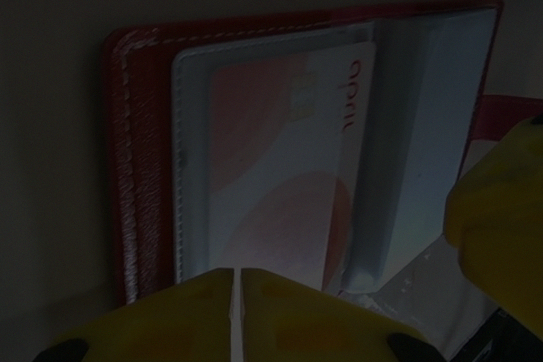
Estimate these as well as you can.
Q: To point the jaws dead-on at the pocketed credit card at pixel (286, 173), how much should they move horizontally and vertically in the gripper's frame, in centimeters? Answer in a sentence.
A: Move the gripper 1.2 cm right and 1.6 cm up.
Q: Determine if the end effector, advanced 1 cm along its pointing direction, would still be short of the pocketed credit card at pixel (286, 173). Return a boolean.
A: True
